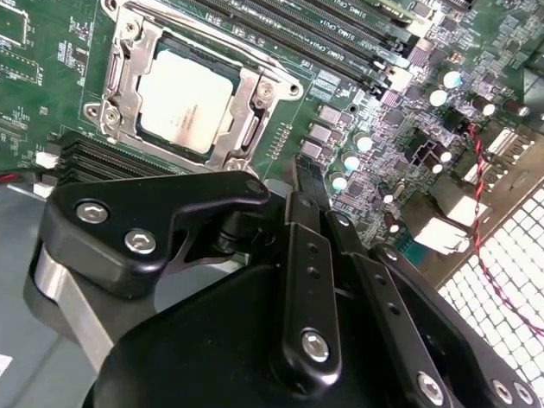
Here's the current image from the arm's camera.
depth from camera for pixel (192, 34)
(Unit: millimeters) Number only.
159
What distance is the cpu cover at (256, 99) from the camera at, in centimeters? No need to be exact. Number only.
17
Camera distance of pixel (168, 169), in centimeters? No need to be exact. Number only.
20
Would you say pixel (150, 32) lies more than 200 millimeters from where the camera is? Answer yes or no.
no
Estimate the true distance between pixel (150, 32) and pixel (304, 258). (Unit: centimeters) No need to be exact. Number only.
13
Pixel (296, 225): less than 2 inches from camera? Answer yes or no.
no
